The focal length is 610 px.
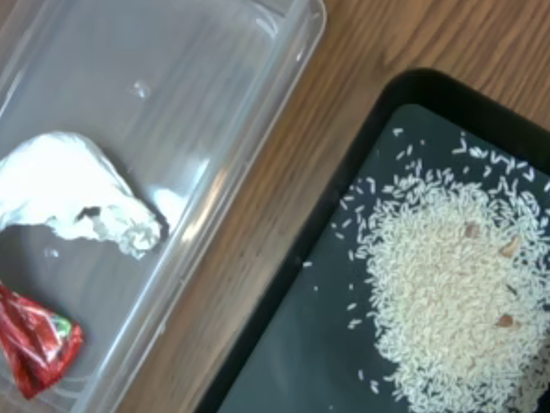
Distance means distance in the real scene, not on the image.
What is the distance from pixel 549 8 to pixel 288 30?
18.8 cm

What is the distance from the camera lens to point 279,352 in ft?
1.24

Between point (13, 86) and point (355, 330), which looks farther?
point (13, 86)

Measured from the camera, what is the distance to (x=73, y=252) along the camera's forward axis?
0.39 m

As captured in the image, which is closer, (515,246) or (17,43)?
(515,246)

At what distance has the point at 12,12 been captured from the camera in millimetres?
395

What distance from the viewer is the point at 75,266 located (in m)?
0.39

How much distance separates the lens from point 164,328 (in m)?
0.39

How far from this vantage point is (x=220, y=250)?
1.277 ft

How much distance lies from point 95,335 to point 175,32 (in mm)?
203

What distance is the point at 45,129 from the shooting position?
40.3 centimetres

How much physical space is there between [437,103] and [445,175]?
0.150 ft

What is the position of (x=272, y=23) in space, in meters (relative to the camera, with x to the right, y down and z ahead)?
(-0.002, -0.117, 0.391)

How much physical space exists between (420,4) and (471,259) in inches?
6.49

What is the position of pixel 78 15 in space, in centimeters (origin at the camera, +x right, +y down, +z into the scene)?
(-13.0, -12.6, 40.6)

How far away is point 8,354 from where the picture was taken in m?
0.36

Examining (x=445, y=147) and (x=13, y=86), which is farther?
(x=13, y=86)

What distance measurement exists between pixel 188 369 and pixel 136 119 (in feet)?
0.54

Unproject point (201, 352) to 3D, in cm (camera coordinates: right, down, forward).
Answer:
(-4.7, 9.4, 38.5)

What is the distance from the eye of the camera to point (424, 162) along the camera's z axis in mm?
378

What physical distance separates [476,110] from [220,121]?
16.1 centimetres
